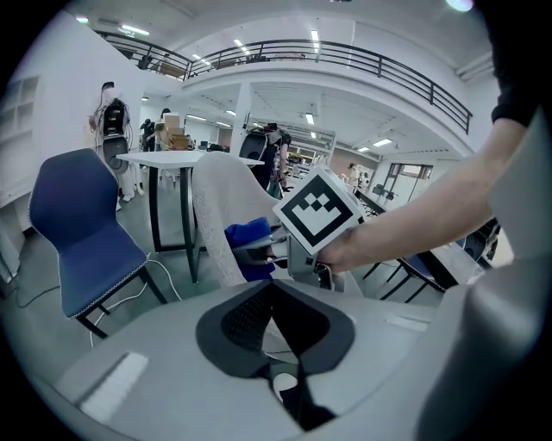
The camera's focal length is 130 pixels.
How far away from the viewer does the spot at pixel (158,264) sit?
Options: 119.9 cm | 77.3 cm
77.3 cm
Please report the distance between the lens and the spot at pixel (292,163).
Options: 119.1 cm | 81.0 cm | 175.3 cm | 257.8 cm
257.8 cm
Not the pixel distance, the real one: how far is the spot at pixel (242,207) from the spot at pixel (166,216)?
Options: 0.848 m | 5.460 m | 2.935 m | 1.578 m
1.578 m
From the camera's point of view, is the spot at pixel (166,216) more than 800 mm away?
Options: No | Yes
Yes
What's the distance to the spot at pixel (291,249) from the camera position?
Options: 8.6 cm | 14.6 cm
14.6 cm
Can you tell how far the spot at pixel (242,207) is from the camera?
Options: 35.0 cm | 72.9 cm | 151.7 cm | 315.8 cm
35.0 cm
